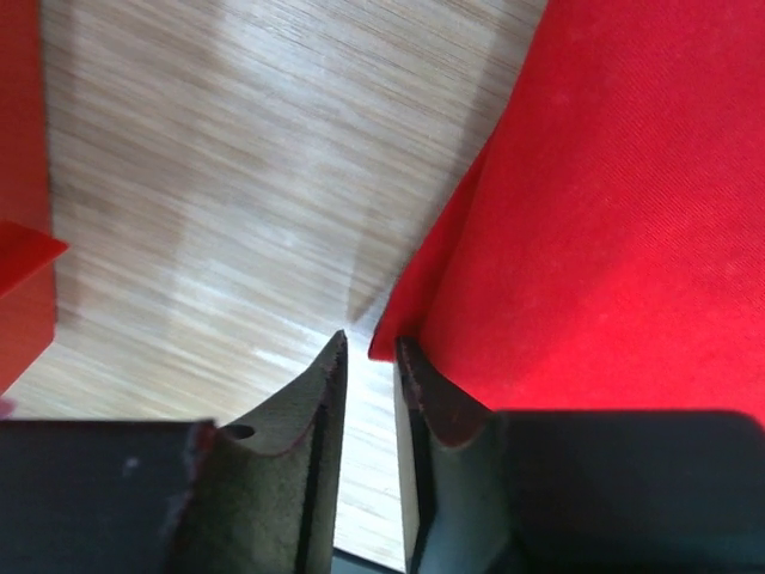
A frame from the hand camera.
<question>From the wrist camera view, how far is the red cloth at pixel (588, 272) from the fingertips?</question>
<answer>around 6.7cm</answer>
